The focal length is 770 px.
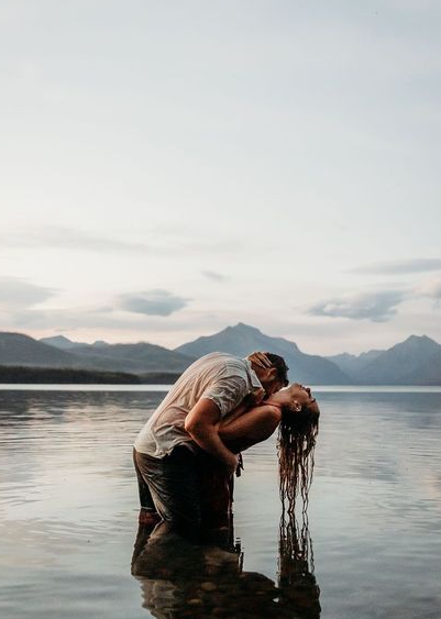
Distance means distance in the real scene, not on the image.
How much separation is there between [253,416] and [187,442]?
2.54 ft

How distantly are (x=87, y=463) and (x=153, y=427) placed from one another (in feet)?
26.0

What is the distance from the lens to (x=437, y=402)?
74625 millimetres

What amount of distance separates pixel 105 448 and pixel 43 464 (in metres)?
4.07

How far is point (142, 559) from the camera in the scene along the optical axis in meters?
7.50

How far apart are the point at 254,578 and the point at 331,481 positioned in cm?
732

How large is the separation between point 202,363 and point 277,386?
1.07 metres

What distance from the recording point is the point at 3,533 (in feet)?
28.7

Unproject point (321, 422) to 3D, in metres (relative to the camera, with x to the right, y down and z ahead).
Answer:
(4.41, 4.96, 33.55)

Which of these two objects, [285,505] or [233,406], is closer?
[233,406]

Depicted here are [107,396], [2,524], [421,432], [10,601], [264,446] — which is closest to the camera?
[10,601]

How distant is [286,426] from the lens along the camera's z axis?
31.9ft

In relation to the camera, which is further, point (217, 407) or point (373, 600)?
point (217, 407)

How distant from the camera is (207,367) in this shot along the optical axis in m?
8.33

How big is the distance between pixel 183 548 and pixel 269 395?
2.07m

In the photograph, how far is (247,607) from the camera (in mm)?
5887

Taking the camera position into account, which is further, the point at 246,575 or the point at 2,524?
the point at 2,524

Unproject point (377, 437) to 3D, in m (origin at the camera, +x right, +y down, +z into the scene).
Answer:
(5.24, 4.26, 25.61)

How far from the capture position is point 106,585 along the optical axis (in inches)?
258

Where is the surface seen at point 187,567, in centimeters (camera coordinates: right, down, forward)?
(-31, 242, 716)

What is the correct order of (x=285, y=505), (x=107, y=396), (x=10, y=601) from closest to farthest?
1. (x=10, y=601)
2. (x=285, y=505)
3. (x=107, y=396)

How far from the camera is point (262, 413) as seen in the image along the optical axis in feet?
27.7

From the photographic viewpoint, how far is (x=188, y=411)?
333 inches
